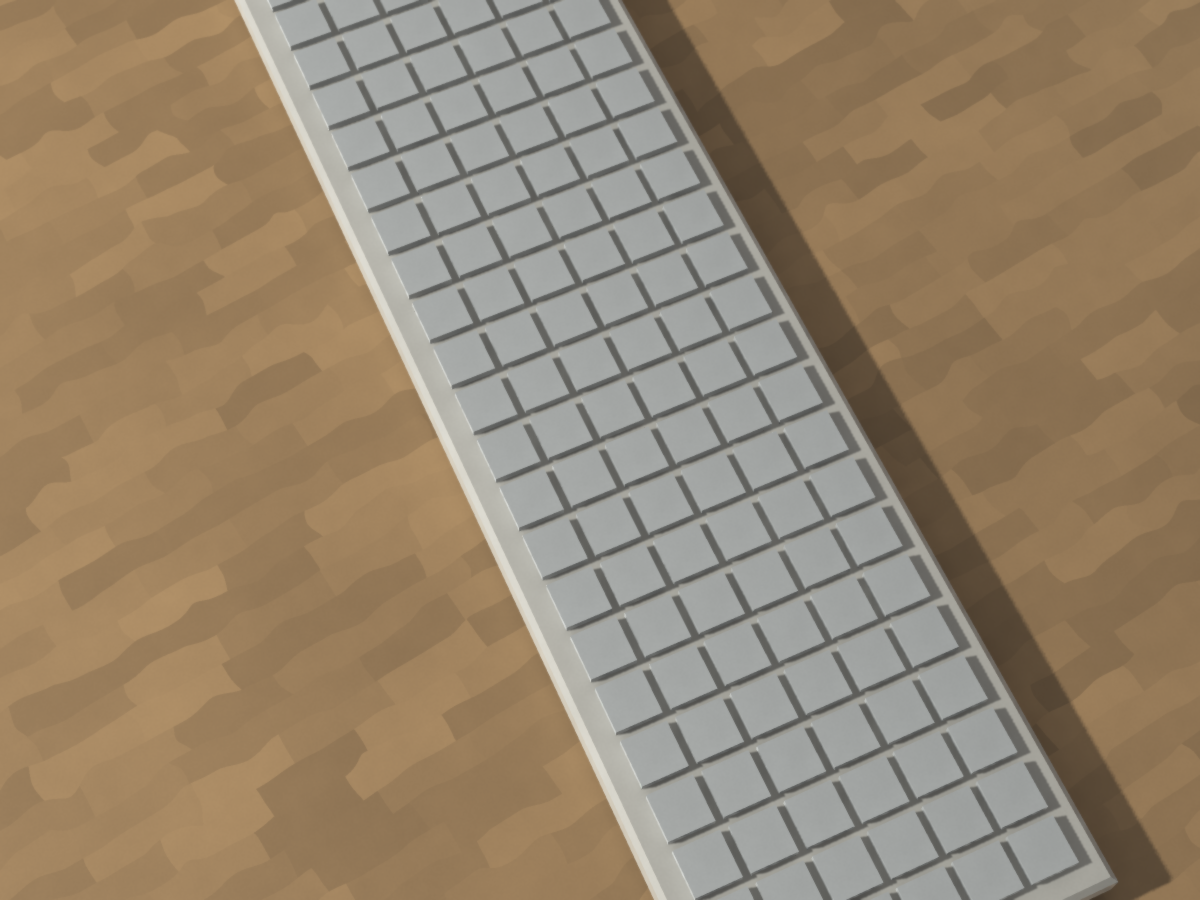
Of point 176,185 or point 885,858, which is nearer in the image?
point 885,858

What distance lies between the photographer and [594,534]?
677 millimetres

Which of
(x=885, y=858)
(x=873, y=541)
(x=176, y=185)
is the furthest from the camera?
(x=176, y=185)

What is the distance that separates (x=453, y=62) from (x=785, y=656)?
0.832 ft

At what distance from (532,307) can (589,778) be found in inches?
6.47

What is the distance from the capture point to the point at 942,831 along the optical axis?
0.635m

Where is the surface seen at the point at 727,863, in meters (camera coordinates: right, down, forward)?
(0.039, 0.125, 0.631)

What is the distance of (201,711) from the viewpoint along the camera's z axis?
26.29 inches

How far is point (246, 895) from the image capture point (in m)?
0.643

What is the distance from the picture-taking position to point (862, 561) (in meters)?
0.673

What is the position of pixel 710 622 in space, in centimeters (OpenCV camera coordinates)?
(3.5, 5.5, 66.4)

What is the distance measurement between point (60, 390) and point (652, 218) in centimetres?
21.3

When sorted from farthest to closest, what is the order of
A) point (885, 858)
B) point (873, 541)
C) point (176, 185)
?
1. point (176, 185)
2. point (873, 541)
3. point (885, 858)

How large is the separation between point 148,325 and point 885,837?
30.8cm

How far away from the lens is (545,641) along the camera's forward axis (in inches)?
26.14

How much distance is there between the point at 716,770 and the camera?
0.643 m

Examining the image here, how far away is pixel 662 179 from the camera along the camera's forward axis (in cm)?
73.5

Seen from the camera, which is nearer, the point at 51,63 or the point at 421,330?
the point at 421,330

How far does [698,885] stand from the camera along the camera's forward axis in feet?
2.060

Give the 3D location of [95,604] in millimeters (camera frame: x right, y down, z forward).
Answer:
(-166, 51, 683)

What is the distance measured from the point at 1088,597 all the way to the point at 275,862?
0.277 meters

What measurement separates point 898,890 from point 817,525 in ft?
0.401
